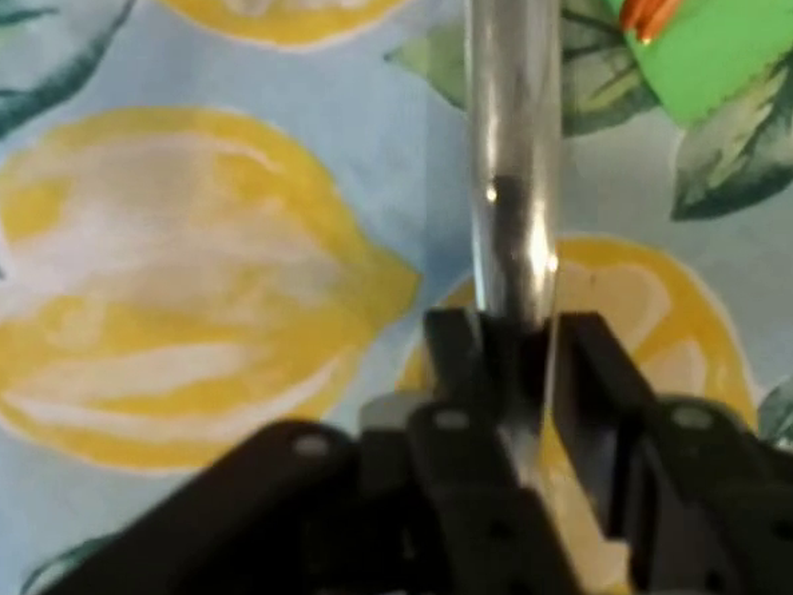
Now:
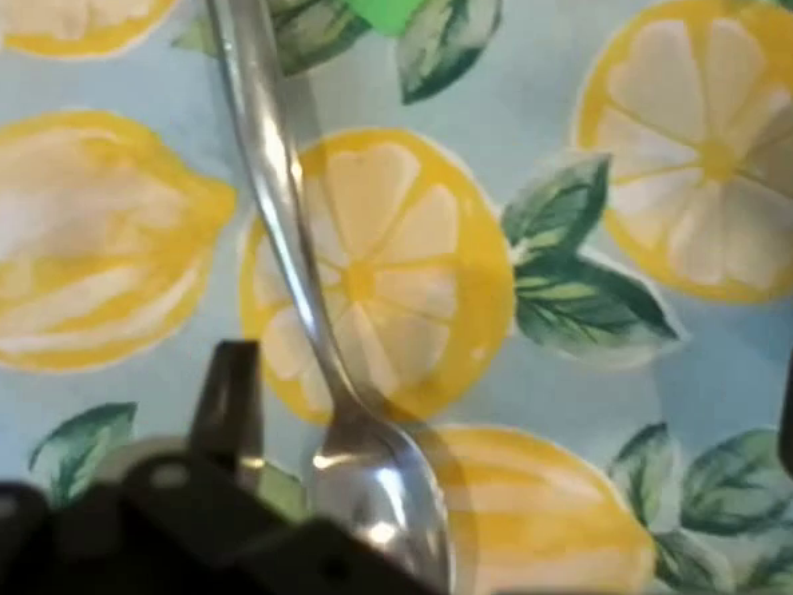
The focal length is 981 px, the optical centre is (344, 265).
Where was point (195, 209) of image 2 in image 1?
[355, 289]
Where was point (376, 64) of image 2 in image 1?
[651, 156]
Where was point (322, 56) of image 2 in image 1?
[585, 126]
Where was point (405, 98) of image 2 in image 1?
[678, 211]
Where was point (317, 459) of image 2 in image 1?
out of view
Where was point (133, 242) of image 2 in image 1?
[254, 313]
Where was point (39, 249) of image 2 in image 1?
[121, 290]
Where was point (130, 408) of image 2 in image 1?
hidden
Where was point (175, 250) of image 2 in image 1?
[309, 338]
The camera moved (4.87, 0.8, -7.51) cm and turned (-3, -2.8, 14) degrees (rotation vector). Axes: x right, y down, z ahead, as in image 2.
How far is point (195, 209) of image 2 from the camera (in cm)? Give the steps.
Match in image 1: (355, 289)
Lens distortion: small
With the camera's turn undone = (355, 289) rotated by (3, 2.8, -14) degrees = (402, 229)
Parallax in x = 402 − 195 = 207 px
Pixels from centre = 402 − 344 = 58 px
Depth = (focal length × move right − pixels from centre × move ahead) ÷ parallax = (981 × 4.87 − 58 × (-7.51)) ÷ 207 = (4777.47 − (-435.58)) ÷ 207 = 5213.05 ÷ 207 = 25.2 cm
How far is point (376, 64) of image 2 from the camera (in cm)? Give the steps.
Match in image 1: (651, 156)
Lens distortion: small
With the camera's turn undone = (651, 156) rotated by (3, 2.8, -14) degrees = (664, 23)
Parallax in x = 664 − 376 = 288 px
Pixels from centre = 664 − 344 = 320 px
Depth = (focal length × move right − pixels from centre × move ahead) ÷ parallax = (981 × 4.87 − 320 × (-7.51)) ÷ 288 = (4777.47 − (-2403.2)) ÷ 288 = 7180.67 ÷ 288 = 24.9 cm
